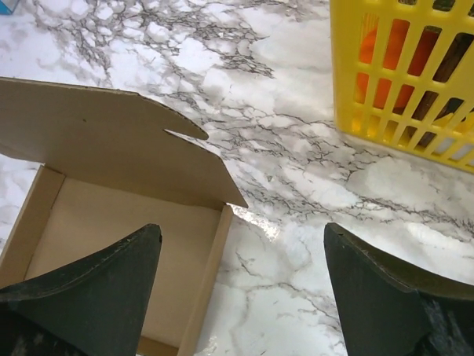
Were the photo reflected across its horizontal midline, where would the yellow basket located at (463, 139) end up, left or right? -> right
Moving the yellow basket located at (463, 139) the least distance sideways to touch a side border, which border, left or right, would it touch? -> right
